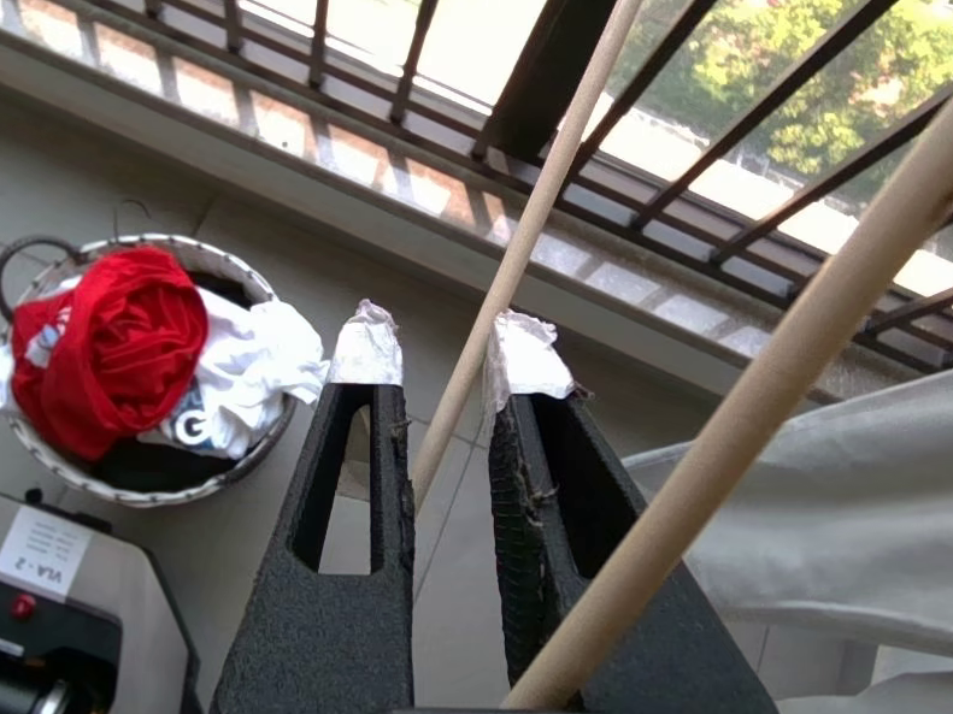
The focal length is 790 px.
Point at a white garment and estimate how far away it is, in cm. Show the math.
Pixel: (263, 365)
Edge pixels: (212, 455), (275, 301)
Size in the image = √((275 − 212)² + (455 − 301)²) = 166 px
Physical size ≈ 20.6 cm
Distance from the camera = focal length × physical size / size in the image = 790 × 20.6 / 166 = 98.0 cm
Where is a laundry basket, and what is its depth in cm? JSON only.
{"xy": [205, 259], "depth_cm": 105.0}
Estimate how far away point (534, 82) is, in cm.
99.9
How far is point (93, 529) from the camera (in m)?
1.028
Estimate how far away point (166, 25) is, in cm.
113.0
